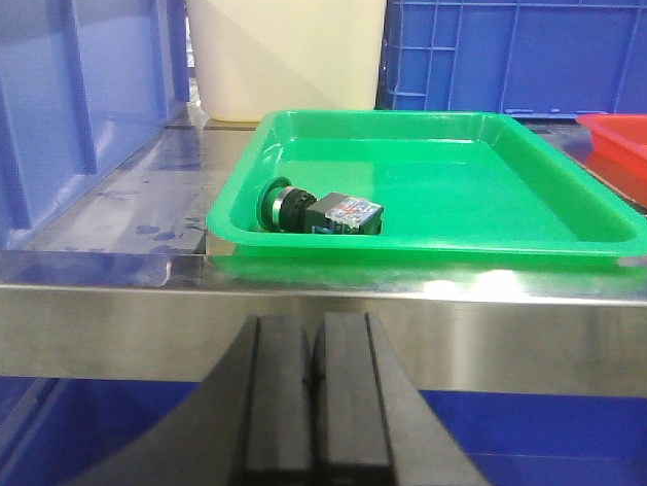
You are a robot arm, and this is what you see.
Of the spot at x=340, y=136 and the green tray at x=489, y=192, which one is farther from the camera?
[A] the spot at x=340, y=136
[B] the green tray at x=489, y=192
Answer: A
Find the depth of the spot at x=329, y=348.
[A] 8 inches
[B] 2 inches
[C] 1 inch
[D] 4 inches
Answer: D
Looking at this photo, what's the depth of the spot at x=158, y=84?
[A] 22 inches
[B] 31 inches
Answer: A
